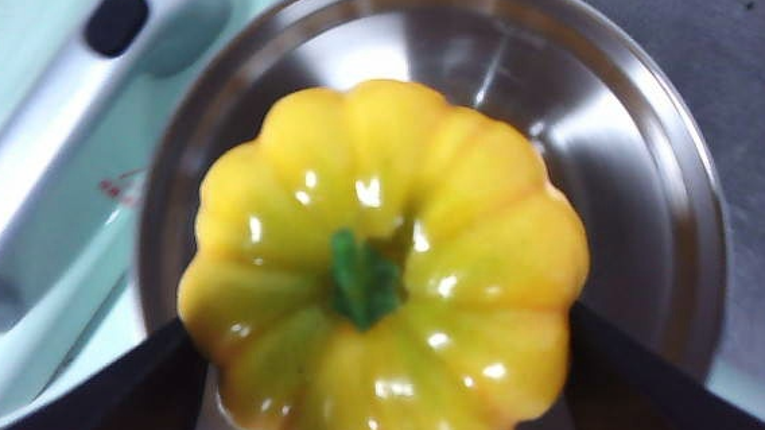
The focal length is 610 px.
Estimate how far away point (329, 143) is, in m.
0.107
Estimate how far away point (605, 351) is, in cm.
9.7
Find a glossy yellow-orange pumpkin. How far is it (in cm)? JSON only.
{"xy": [383, 281], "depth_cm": 10.4}
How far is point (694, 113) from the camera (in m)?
0.296
